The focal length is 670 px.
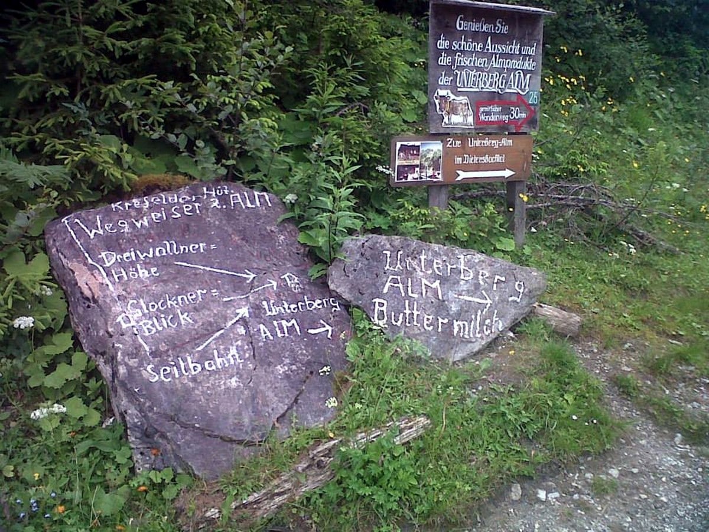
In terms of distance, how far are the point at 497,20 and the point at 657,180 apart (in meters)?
3.56

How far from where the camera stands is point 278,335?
453 cm

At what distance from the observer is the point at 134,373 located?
4.05 meters

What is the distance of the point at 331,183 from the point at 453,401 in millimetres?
2077

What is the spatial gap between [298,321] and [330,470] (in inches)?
45.8

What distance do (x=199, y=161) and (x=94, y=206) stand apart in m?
0.87

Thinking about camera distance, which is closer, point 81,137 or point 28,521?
point 28,521

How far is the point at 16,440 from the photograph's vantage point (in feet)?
13.3

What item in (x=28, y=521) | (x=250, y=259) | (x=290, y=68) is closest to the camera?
(x=28, y=521)

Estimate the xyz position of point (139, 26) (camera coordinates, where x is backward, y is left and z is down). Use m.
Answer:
(-5.17, 1.65, -1.84)

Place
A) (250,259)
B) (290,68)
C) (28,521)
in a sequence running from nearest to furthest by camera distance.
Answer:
(28,521) → (250,259) → (290,68)

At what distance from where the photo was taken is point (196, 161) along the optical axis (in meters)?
5.43

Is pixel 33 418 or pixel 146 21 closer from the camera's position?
pixel 33 418

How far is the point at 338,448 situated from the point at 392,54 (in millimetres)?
4095

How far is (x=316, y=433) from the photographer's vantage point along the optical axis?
402 centimetres

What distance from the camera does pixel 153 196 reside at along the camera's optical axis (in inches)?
199

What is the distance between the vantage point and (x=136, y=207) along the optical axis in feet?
16.3

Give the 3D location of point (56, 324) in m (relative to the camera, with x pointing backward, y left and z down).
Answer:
(-4.46, 1.98, 0.39)

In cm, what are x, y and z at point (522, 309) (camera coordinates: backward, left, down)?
(-514, -129, 33)

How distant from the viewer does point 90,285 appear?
446 cm

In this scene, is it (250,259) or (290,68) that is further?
(290,68)

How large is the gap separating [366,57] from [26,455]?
4375mm

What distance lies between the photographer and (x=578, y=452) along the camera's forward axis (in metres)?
4.21
